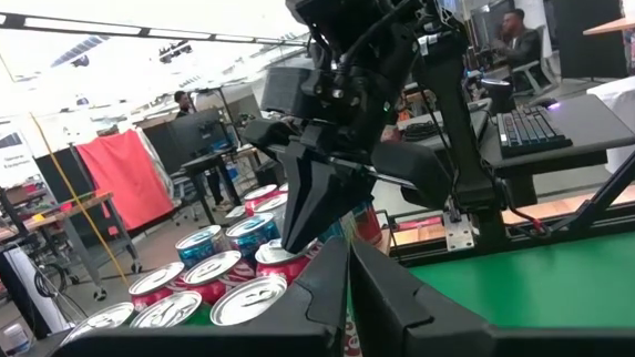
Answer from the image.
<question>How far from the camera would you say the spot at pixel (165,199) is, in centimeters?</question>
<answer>The spot at pixel (165,199) sits about 472.4cm away.</answer>
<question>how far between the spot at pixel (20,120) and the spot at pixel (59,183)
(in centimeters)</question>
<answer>approx 136.4cm</answer>
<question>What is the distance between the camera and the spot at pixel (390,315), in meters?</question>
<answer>Depth: 0.064m.</answer>
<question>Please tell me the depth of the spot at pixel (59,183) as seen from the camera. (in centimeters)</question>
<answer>Its depth is about 377.0cm.</answer>
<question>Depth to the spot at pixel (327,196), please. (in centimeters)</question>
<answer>Approximately 27.7cm.</answer>
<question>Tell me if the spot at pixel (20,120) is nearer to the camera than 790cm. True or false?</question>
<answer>True</answer>
